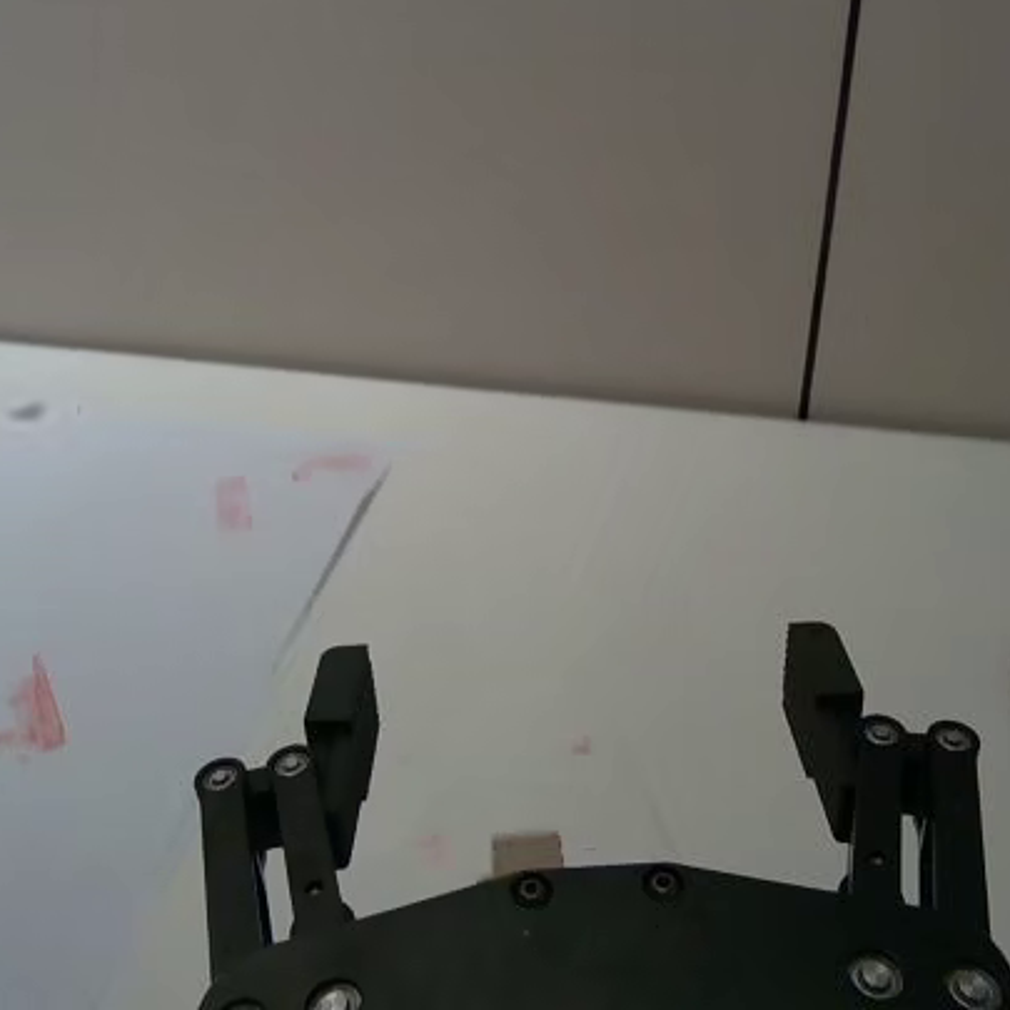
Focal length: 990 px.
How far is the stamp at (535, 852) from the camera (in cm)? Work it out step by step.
Physical size ≈ 2.1 cm
Opposite edges: (493, 856), (563, 850)
Apparent size = √((563 − 493)² + (856 − 850)²) = 70 px
Depth = focal length × physical size / apparent size = 990 × 2.1 / 70 = 29.7 cm
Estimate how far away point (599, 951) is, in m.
0.10
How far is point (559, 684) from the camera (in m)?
0.35
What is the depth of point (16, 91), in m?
0.49
